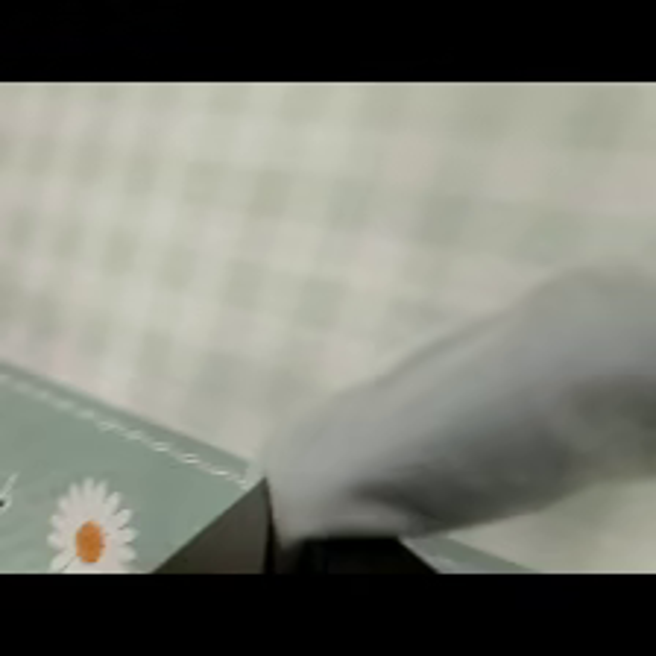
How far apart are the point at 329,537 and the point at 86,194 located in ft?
1.969

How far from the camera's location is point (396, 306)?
0.499 meters

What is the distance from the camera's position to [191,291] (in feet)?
1.992

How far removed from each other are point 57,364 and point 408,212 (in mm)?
405

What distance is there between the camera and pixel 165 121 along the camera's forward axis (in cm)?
61.2

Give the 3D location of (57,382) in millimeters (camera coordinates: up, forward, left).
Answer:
(-18, 700, 237)

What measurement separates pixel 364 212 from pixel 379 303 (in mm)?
71

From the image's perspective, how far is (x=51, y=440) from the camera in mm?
701

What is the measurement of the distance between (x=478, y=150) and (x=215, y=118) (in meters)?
0.236

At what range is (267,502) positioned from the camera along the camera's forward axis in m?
0.174

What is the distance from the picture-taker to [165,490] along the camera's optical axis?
0.616 meters

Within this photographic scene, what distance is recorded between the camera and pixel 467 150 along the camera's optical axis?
47.3 centimetres

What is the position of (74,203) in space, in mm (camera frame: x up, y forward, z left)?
(164, 684, 214)

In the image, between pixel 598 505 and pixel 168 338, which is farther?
pixel 168 338

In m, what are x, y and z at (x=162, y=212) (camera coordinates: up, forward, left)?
(0.141, 0.622, 0.113)

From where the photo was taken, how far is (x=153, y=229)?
24.74 inches

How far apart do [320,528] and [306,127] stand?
44.7cm

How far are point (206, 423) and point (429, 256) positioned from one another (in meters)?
0.242

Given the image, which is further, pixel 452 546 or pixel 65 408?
pixel 65 408

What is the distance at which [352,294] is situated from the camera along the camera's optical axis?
51.9 cm

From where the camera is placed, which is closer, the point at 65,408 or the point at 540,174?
the point at 540,174
